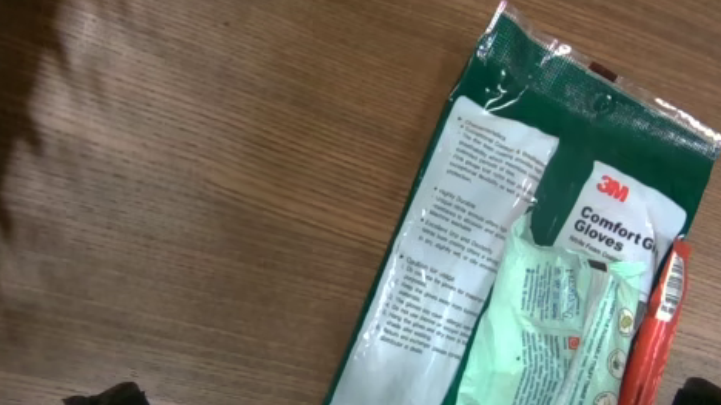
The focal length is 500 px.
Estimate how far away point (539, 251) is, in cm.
20.4
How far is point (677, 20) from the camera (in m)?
0.258
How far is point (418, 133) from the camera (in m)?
0.235
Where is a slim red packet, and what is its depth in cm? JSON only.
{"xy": [652, 345], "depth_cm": 23.6}
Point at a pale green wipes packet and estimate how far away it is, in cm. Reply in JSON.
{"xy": [539, 387], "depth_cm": 20.0}
